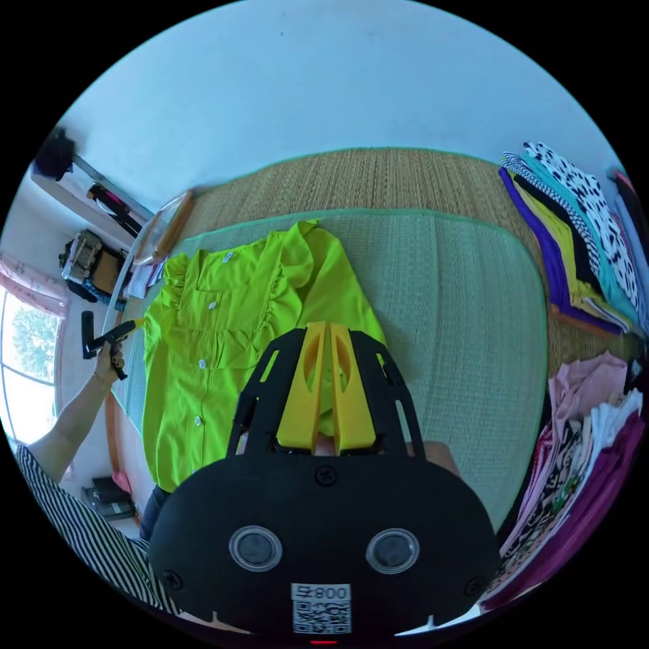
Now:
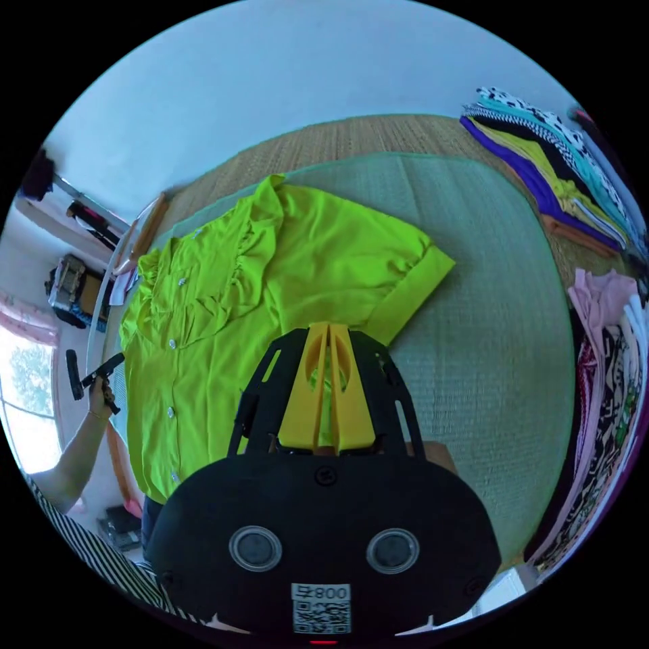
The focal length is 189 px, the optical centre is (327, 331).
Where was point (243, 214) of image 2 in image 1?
[274, 255]
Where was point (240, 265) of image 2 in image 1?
[272, 310]
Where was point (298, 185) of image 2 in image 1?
[331, 232]
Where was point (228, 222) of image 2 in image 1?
[259, 255]
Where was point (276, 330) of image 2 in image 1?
hidden
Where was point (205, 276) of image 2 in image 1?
[237, 308]
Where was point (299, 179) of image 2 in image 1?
[333, 225]
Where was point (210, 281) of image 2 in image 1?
[242, 315]
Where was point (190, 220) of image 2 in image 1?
[219, 235]
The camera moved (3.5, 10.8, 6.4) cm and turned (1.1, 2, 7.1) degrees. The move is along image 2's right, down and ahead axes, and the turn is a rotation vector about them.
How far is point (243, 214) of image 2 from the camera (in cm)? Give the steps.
Same point in image 1: (274, 255)
Lens distortion: too large to triangulate
Depth ≈ 38.4 cm
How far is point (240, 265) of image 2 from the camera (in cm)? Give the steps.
Same point in image 1: (272, 310)
Lens distortion: too large to triangulate
Depth ≈ 34.0 cm
